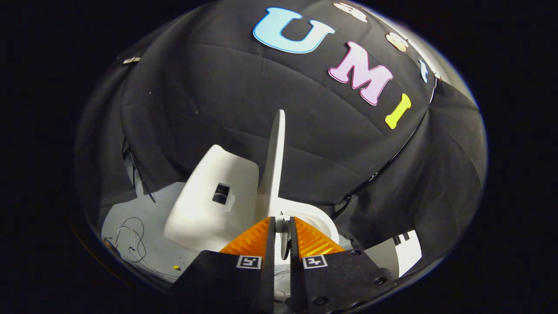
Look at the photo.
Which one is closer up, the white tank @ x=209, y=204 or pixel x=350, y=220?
The white tank @ x=209, y=204.
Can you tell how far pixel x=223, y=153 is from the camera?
17.7 inches.
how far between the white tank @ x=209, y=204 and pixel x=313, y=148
24.3 inches.
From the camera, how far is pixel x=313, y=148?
29.9 inches.
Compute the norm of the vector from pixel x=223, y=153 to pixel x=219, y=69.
15.2 inches.
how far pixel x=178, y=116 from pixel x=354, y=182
50.5 inches.
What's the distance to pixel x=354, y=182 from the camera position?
42.0 inches.
